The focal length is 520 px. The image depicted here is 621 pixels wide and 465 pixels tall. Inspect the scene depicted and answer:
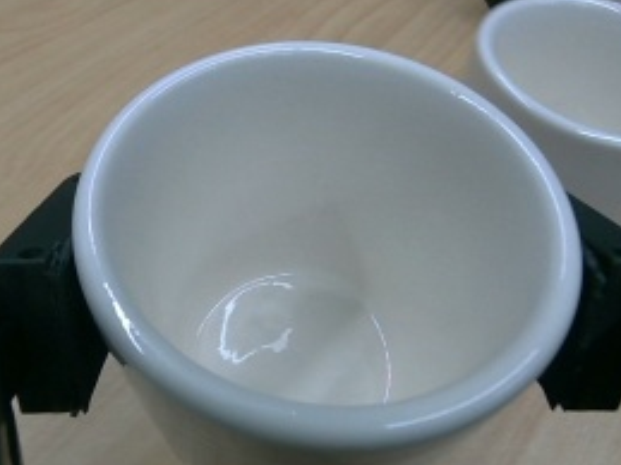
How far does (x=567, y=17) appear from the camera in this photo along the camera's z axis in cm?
15.6

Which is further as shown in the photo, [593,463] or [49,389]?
[593,463]

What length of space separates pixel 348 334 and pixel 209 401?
0.234ft

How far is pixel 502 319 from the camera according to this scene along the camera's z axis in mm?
89

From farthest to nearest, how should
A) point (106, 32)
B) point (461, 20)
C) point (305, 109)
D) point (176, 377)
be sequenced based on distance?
point (461, 20)
point (106, 32)
point (305, 109)
point (176, 377)

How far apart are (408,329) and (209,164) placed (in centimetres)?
5.7

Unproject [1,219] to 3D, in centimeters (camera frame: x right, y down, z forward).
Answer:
(-10.9, -0.5, 17.4)

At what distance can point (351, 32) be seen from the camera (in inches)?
10.06

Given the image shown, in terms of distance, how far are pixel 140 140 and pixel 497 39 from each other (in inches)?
4.16

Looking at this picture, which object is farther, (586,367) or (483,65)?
(483,65)

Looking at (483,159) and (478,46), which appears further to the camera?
(478,46)

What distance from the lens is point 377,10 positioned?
268 millimetres

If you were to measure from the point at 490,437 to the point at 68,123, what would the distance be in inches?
7.40

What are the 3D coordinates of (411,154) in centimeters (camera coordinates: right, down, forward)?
(2.0, -1.6, 10.7)

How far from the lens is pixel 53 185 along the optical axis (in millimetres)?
185

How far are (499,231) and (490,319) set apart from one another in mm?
16

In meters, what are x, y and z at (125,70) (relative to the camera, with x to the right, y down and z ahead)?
(-0.083, -0.073, 0.226)

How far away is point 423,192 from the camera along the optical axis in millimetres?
108

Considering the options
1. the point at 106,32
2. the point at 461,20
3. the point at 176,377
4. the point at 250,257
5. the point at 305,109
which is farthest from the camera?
the point at 461,20

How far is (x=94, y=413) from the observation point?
0.463ft

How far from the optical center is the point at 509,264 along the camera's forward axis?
9.2 cm

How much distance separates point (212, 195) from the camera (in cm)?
11.0

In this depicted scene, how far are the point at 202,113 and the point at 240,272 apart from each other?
4.6cm
